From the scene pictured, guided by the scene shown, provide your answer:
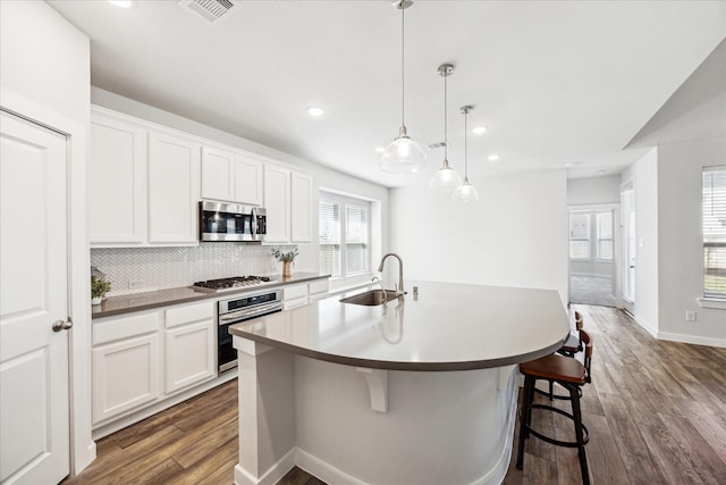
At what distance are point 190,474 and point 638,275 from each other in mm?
6658

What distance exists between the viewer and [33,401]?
1585 millimetres

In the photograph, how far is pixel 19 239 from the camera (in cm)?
154

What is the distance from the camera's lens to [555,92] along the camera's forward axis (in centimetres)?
256

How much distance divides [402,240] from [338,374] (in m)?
5.31

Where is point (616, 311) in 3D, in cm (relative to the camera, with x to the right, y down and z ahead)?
(492, 134, 584)

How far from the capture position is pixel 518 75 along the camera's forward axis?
229 centimetres

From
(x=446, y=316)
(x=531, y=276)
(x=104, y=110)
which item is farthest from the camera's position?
(x=531, y=276)

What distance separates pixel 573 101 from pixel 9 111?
154 inches

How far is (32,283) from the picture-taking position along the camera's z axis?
5.22 feet

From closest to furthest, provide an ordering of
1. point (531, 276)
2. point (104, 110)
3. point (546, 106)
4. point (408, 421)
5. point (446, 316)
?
1. point (408, 421)
2. point (446, 316)
3. point (104, 110)
4. point (546, 106)
5. point (531, 276)

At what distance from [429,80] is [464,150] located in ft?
6.64

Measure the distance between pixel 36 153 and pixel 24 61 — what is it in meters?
0.46

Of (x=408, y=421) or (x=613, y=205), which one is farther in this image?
(x=613, y=205)

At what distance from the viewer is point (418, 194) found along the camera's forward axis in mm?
6629

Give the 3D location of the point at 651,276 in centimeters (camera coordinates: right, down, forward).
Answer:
(433, 51, 452)

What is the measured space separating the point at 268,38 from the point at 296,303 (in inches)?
107

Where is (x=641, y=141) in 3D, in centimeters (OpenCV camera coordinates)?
(378, -137, 409)

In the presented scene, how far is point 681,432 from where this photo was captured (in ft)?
7.23

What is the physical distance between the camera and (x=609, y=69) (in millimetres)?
2217

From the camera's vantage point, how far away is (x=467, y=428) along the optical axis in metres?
1.55

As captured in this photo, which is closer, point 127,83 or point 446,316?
point 446,316

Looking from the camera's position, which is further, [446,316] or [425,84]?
[425,84]
